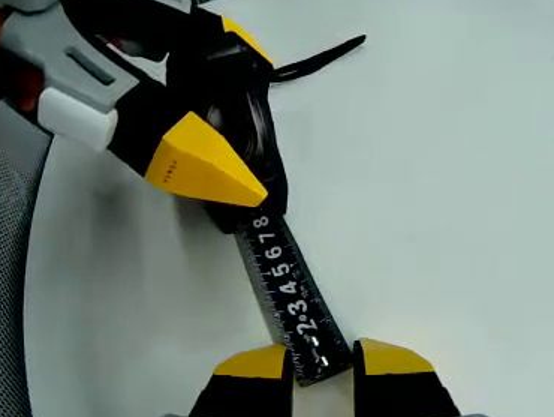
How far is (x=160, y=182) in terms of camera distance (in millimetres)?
118

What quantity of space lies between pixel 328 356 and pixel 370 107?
17.4 centimetres

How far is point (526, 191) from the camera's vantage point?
0.151 metres

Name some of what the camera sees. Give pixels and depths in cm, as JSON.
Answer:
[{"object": "case", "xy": [243, 110], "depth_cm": 13.2}]

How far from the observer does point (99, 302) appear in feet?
0.517

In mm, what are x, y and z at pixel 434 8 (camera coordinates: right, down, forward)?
(214, -285, 341)

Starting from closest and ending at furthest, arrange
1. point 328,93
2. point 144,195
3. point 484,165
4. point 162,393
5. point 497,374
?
point 497,374 → point 162,393 → point 484,165 → point 144,195 → point 328,93

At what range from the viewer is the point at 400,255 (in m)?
0.145

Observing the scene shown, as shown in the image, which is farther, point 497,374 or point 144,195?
point 144,195

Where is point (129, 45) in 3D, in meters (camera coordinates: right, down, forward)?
(-0.092, -0.094, 0.157)

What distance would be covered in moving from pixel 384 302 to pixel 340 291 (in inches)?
0.82

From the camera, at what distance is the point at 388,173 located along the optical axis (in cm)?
17.7

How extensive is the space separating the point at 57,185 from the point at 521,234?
1.124ft

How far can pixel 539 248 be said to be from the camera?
0.128 meters

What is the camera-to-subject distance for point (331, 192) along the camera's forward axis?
176 millimetres

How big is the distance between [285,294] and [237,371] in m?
0.051

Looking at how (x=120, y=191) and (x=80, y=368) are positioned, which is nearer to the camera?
(x=80, y=368)

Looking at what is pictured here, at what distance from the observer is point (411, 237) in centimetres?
15.0
